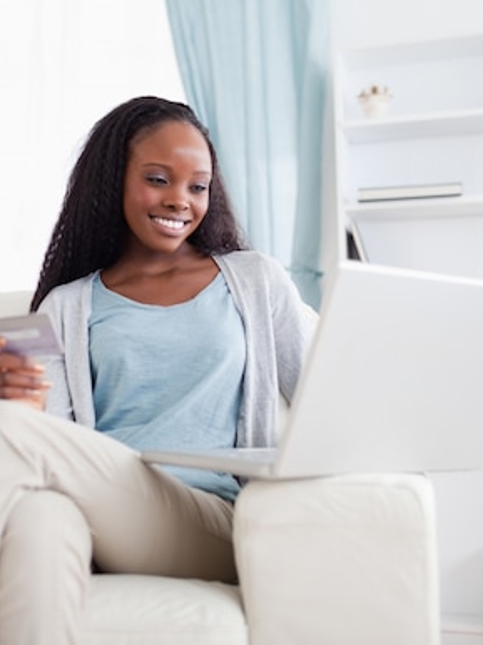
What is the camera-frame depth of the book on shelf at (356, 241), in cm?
295.4
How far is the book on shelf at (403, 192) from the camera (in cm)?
285.9
